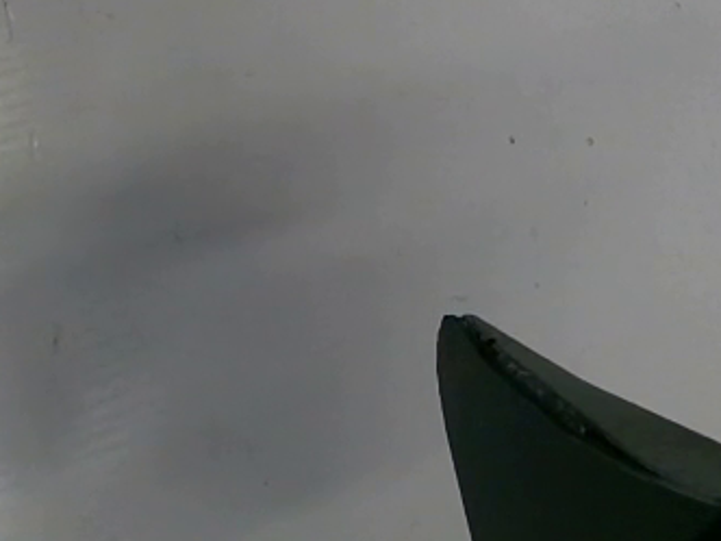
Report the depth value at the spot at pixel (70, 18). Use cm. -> 25.0 centimetres.
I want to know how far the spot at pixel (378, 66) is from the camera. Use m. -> 0.293 metres.
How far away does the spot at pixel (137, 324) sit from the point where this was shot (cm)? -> 27.0 centimetres.
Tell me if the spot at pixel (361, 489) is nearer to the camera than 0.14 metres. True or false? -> False.
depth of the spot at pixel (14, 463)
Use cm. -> 25.9 centimetres.
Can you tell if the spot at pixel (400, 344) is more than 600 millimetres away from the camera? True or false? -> False.
